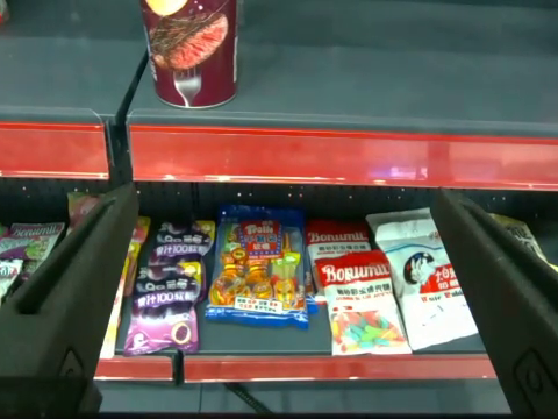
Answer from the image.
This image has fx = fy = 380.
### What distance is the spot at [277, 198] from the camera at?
72.6cm.

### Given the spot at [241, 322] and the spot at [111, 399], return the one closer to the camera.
The spot at [241, 322].

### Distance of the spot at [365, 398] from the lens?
90.7cm.

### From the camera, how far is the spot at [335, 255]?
66.3cm.

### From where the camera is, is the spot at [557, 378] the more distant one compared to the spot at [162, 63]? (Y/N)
N.

